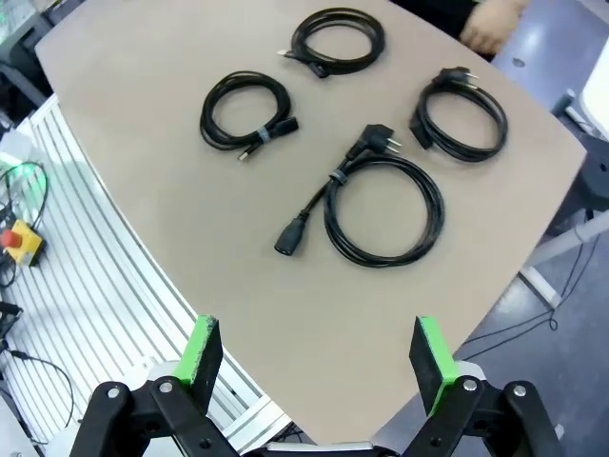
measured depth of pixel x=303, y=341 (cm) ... 38.7
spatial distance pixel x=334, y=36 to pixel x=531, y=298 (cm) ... 126.8
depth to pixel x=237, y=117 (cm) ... 48.3
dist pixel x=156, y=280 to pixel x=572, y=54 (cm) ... 258.1
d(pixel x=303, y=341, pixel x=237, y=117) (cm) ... 32.8
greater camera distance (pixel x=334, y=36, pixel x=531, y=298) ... pixel x=531, y=298
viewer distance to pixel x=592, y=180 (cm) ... 88.5
